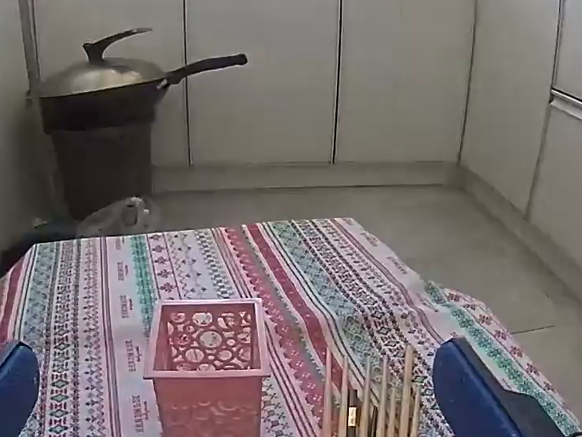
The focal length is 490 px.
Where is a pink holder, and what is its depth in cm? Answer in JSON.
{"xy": [209, 356], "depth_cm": 36.2}
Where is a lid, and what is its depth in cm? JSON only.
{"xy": [94, 75], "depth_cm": 97.0}
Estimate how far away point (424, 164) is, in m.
1.392
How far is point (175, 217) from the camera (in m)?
1.273
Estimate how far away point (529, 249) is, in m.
1.084
